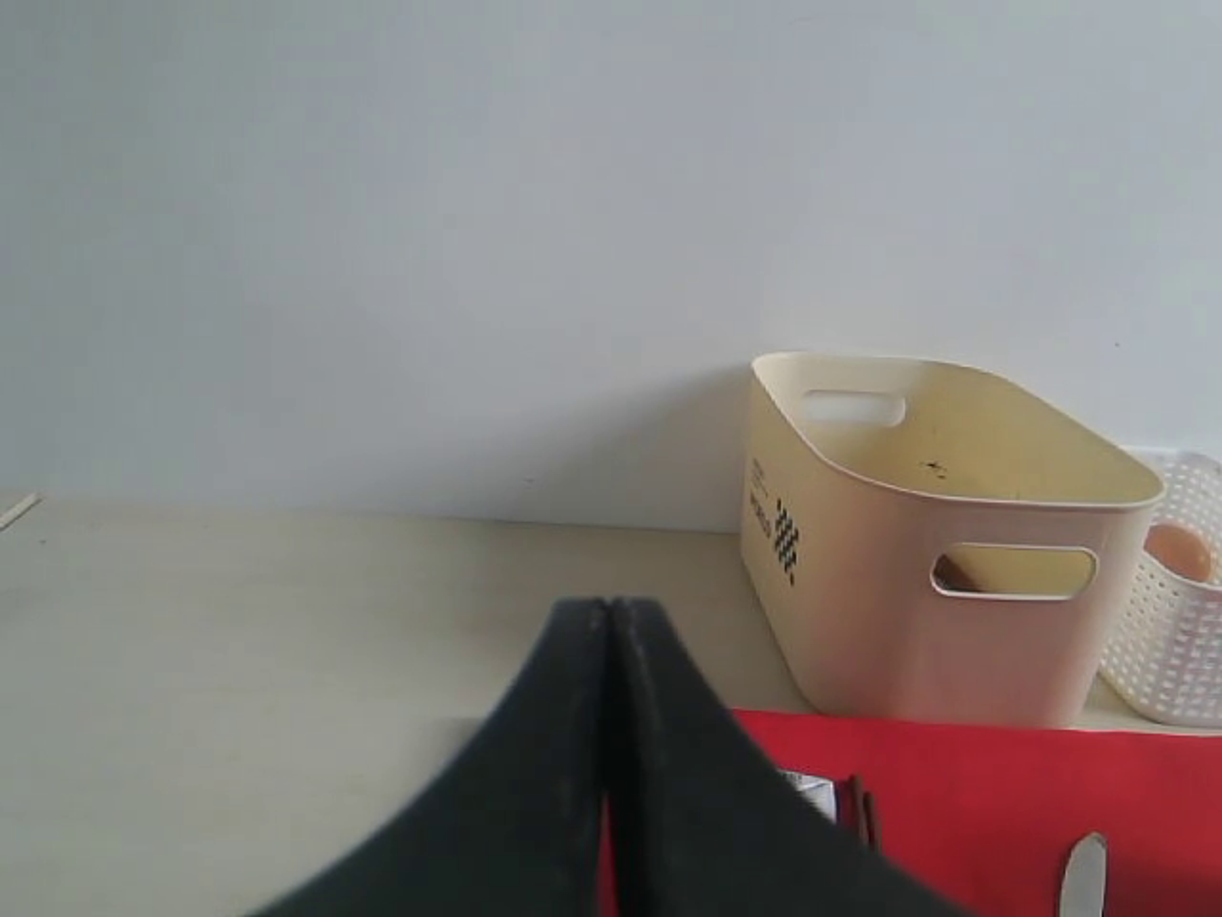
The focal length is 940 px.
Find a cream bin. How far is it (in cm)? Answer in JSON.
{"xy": [898, 595], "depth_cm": 44.8}
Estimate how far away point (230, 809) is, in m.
0.403
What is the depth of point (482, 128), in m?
0.569
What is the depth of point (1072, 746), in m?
0.472
